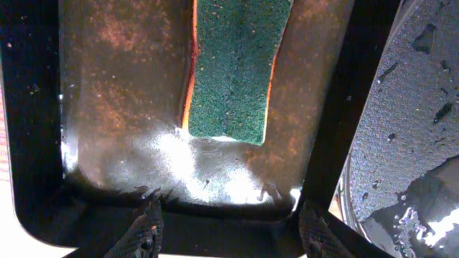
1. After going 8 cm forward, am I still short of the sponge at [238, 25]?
No
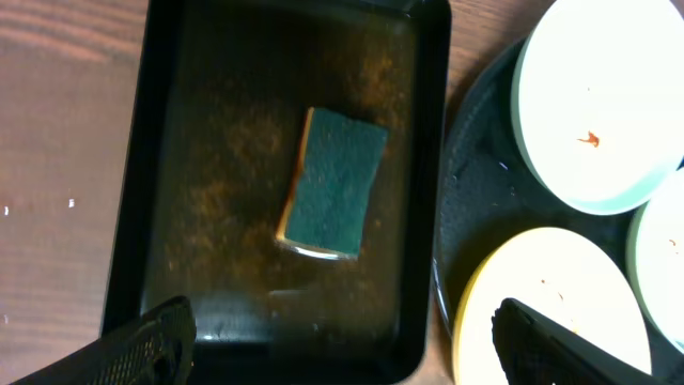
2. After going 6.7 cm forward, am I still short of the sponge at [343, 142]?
Yes
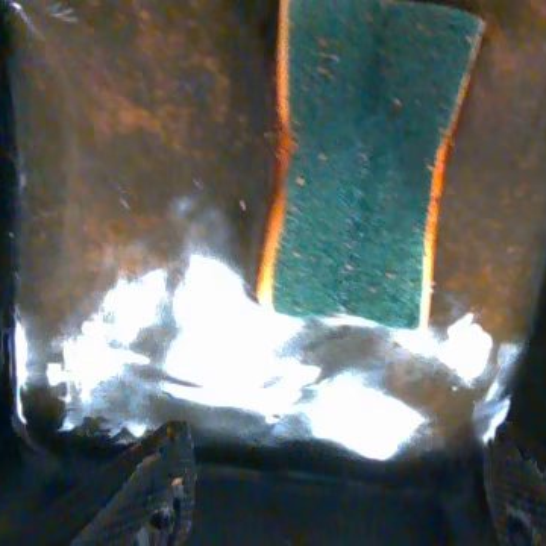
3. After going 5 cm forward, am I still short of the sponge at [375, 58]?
Yes
